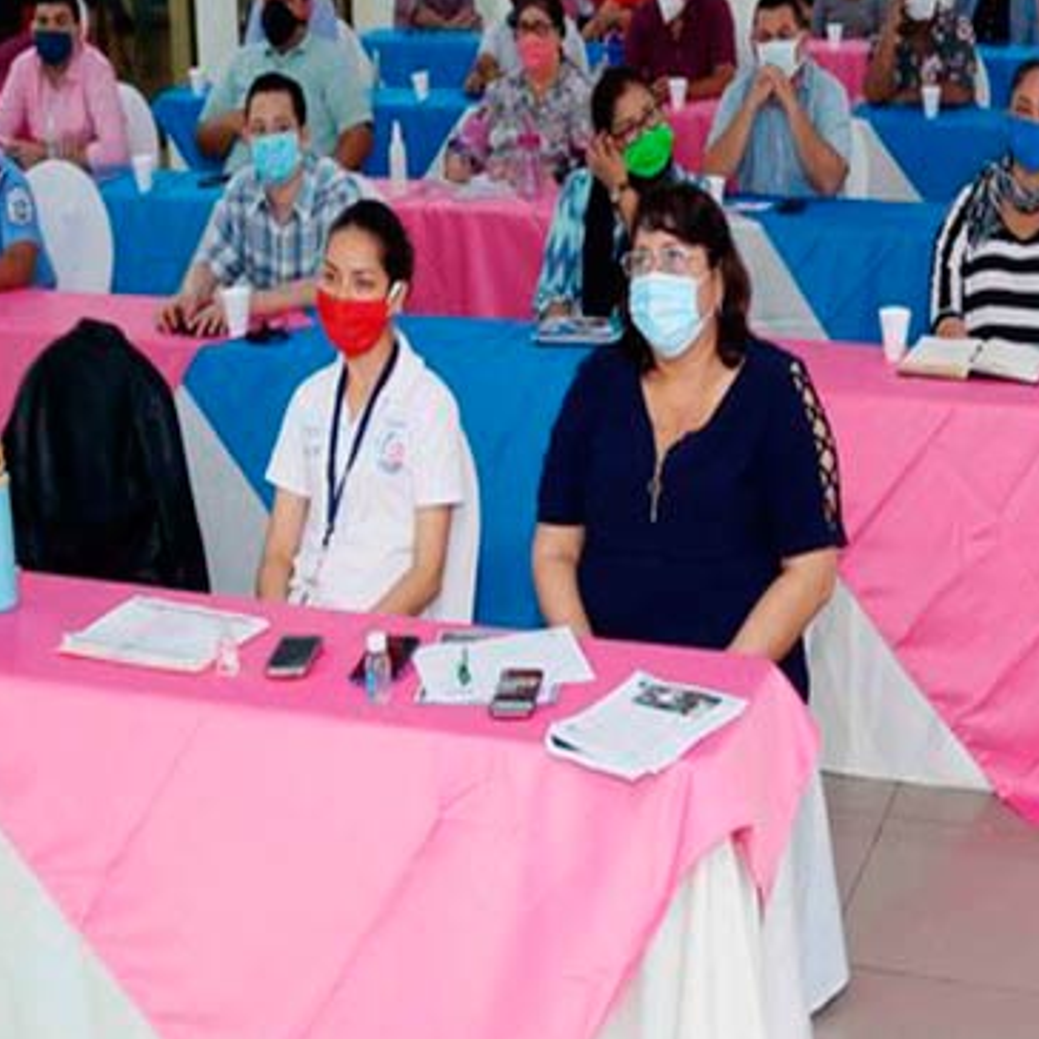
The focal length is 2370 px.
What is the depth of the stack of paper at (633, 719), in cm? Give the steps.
Edge pixels: (545, 744), (744, 700)
True span ≈ 27.2 cm
Span in pixels = √((744 - 545)² + (744 - 700)²) = 204 px
Distance = focal length × true span / span in pixels = 2370 × 27.2 / 204 = 316.0 cm
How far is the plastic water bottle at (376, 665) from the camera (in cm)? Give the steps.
Edge pixels: (375, 629), (378, 700)
True span ≈ 9.9 cm
Span in pixels = √((378 - 375)² + (700 - 629)²) = 71 px
Distance = focal length × true span / span in pixels = 2370 × 9.9 / 71 = 330.5 cm
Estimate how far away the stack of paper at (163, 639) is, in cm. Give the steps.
Edge pixels: (61, 641), (239, 667)
True span ≈ 26.5 cm
Span in pixels = √((239 - 61)² + (667 - 641)²) = 180 px
Distance = focal length × true span / span in pixels = 2370 × 26.5 / 180 = 348.9 cm
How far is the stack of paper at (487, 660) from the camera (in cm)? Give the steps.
Edge pixels: (414, 668), (591, 666)
True span ≈ 25.1 cm
Span in pixels = √((591 - 414)² + (668 - 666)²) = 177 px
Distance = focal length × true span / span in pixels = 2370 × 25.1 / 177 = 336.1 cm
